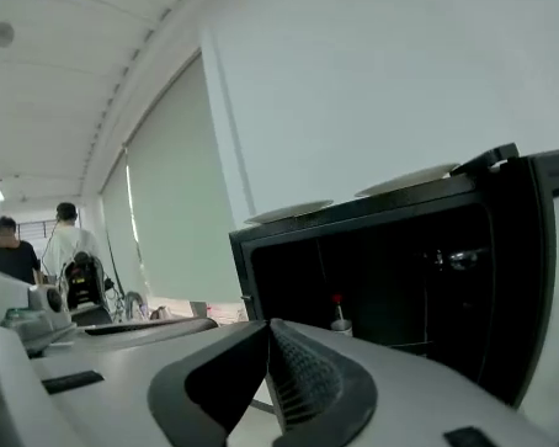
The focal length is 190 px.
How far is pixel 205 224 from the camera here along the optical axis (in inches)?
43.50

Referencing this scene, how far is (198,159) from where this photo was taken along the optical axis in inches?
43.18

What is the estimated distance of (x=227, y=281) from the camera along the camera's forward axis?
3.447ft

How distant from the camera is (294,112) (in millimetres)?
617

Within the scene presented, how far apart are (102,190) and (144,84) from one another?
2605mm

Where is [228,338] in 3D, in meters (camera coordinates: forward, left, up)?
(0.084, 0.026, -0.059)

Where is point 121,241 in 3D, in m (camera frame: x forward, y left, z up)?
(2.141, 2.251, -0.253)

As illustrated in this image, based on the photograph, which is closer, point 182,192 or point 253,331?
point 253,331

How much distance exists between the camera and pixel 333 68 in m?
0.528

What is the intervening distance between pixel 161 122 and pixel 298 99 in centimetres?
141.6

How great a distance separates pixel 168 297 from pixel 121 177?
1.791 m

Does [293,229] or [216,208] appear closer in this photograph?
[293,229]

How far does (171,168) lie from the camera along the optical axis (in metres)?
1.277

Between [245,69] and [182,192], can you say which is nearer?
[245,69]

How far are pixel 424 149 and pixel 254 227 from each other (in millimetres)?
511

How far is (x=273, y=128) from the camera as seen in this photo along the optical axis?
66.5 cm

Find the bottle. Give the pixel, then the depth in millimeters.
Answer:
[337, 315], 486 millimeters

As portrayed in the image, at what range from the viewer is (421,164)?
1.432 ft
